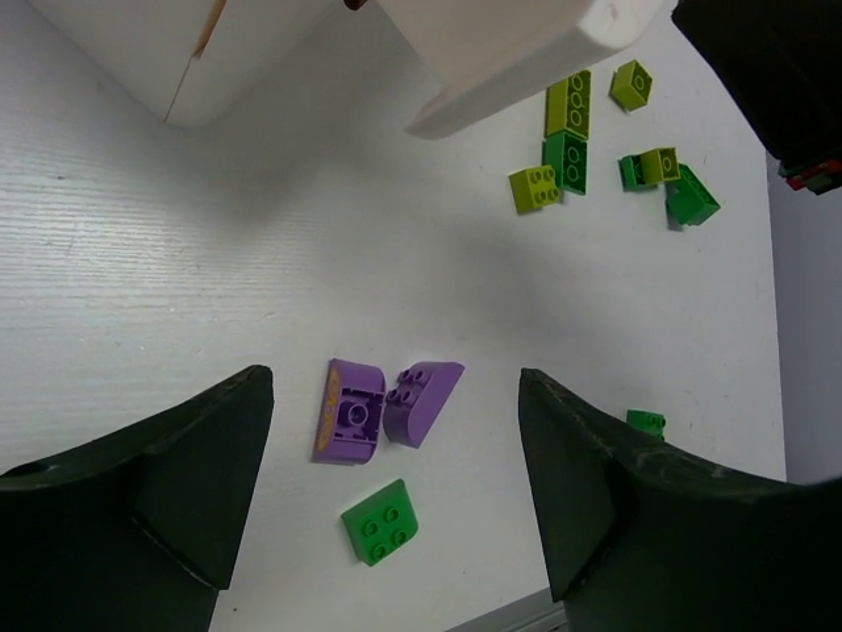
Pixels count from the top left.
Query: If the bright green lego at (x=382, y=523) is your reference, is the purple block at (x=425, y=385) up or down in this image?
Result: Up
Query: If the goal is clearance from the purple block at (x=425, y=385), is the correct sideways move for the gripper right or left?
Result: Left
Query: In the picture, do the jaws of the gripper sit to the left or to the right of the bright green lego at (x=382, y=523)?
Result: Right
